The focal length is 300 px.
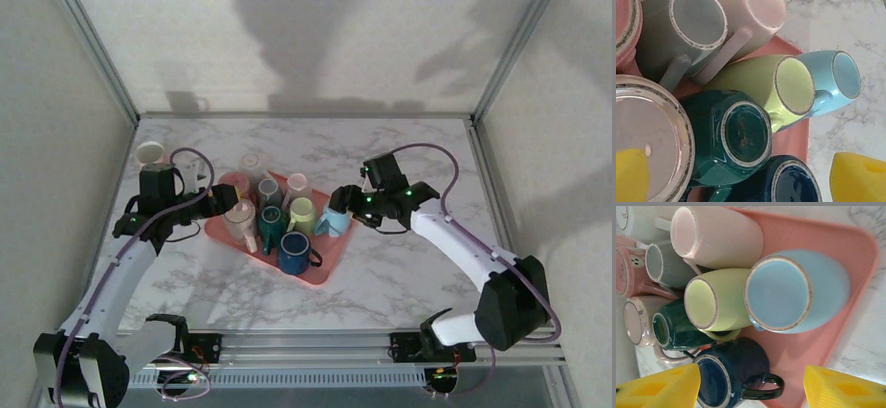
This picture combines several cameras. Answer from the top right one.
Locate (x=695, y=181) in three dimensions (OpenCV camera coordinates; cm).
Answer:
(-4.1, 5.9, 22.4)

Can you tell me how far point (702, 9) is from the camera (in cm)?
22.3

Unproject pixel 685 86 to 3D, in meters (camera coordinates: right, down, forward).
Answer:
(-0.066, -0.015, 0.298)

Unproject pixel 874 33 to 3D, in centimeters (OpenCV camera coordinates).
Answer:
(27.4, -15.1, 66.3)

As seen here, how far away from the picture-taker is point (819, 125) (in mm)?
467

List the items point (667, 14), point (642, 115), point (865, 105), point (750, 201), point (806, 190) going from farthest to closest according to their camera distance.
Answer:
point (865, 105) > point (806, 190) > point (750, 201) > point (667, 14) > point (642, 115)

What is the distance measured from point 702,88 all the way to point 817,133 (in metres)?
0.223

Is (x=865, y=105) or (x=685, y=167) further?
(x=865, y=105)

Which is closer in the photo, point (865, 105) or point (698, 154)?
point (698, 154)

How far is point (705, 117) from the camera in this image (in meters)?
0.209

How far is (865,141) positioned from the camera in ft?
1.802

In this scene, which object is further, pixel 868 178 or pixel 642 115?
pixel 642 115

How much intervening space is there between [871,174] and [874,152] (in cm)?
52.9

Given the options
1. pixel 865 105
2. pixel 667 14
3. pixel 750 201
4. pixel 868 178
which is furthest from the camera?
pixel 865 105

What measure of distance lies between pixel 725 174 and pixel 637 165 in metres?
0.130

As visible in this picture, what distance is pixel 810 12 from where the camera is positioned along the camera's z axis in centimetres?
50.8

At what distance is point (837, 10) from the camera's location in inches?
22.54

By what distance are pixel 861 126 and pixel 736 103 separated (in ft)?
1.294

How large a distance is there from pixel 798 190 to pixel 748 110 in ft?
0.334

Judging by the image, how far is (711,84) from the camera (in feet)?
0.997

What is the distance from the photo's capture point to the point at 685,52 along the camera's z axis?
8.45 inches

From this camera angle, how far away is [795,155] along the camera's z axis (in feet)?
1.356
